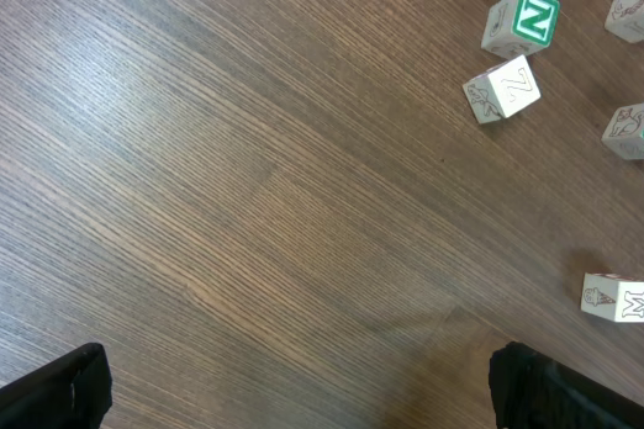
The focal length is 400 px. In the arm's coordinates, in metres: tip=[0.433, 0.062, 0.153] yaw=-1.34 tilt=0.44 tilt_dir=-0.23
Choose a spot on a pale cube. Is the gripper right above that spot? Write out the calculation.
Pale cube: pixel (617, 296)
Spot straight below the gripper: (252, 259)
Offset right in the image ≈ 0.258 m
Offset up in the image ≈ -0.028 m
Image right, in the arm's axes = (cos(yaw), sin(yaw)) = (cos(-1.34), sin(-1.34)) = (0.229, -0.973)
Image up, in the arm's axes = (-sin(yaw), cos(yaw)) = (0.973, 0.229)
Move = offset right × image right + offset up × image up = 0.258 × (0.229, -0.973) + (-0.028) × (0.973, 0.229) = (0.032, -0.257) m
Target = tip + move = (0.433, 0.062) + (0.032, -0.257) = (0.465, -0.195) m
Length of the move = √(0.032² + (-0.257)²) = 0.259 m
Lined up (within 0.02 m)? 0.259 ≥ 0.02, so no
